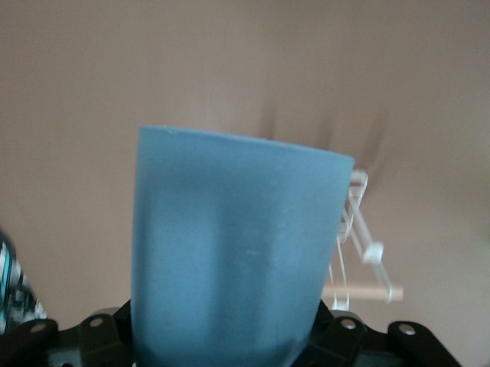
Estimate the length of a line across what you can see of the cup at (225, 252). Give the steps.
Physical size: about 9.6 cm
Edge pixels: (133, 244), (329, 262)
Size in the image = sqrt((329 - 133)^2 + (262 - 244)^2) = 197 px
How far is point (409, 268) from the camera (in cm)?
59.9
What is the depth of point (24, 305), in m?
0.66
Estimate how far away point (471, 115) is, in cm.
41.5
